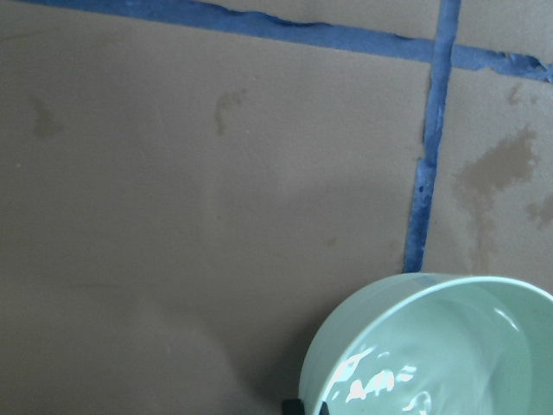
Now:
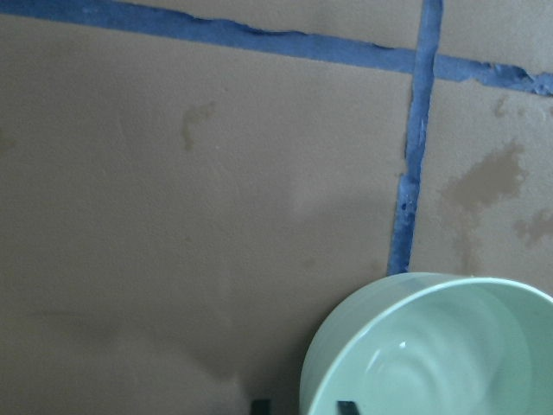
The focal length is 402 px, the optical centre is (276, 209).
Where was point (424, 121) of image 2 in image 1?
[442, 108]
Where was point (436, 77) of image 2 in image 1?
[454, 66]
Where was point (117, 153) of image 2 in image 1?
[156, 136]
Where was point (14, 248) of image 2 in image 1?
[62, 223]
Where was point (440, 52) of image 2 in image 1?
[457, 42]
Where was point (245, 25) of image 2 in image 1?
[275, 17]
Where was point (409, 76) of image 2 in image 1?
[428, 65]
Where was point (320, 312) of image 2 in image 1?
[341, 288]
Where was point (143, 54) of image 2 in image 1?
[181, 44]
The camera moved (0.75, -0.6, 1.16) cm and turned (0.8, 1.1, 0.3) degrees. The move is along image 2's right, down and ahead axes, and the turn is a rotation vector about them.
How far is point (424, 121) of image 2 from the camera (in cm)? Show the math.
In image 1: (442, 108)
Lens distortion: small
Without the rotation = (442, 108) rotated by (-0.8, -1.1, -0.3) degrees = (432, 114)
Shift in x = 432 - 424 = 8 px, too small to triangulate
Estimated depth ≈ 17.1 cm
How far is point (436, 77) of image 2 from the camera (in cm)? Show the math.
In image 1: (454, 66)
Lens distortion: small
Without the rotation = (454, 66) rotated by (-0.8, -1.1, -0.3) degrees = (443, 73)
Shift in x = 443 - 436 = 7 px, too small to triangulate
Estimated depth ≈ 16.9 cm
